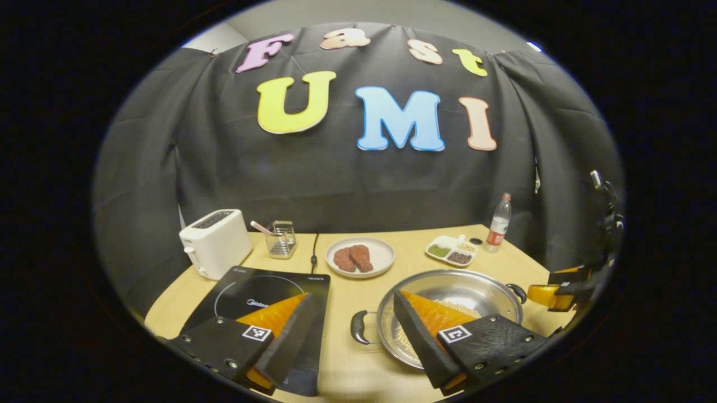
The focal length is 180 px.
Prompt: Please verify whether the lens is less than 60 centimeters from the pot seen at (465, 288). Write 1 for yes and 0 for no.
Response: 1

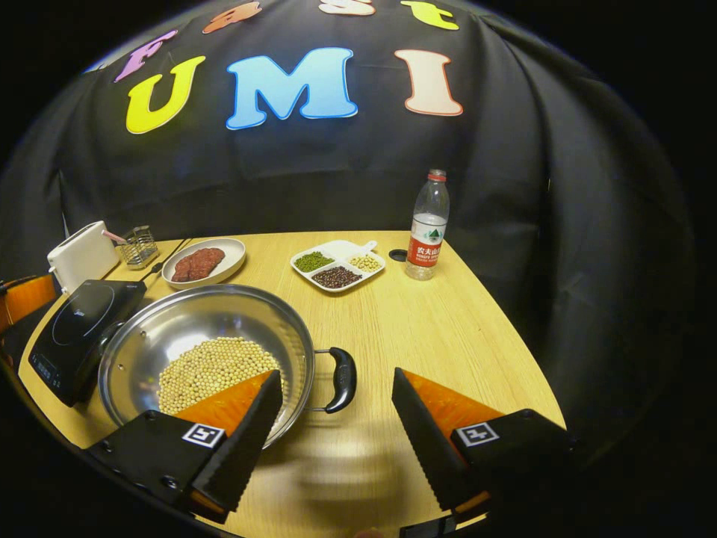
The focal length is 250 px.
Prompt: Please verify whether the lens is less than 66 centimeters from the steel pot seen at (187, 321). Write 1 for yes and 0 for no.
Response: 1

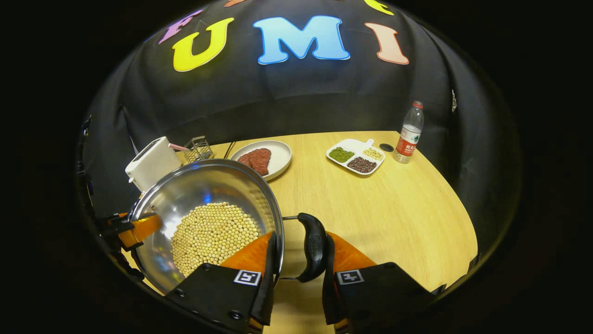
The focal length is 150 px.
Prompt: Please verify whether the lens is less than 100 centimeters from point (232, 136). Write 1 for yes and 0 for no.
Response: 1

